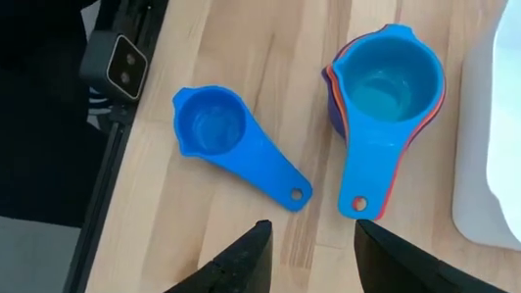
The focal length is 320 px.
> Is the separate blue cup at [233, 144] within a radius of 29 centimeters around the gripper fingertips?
Yes
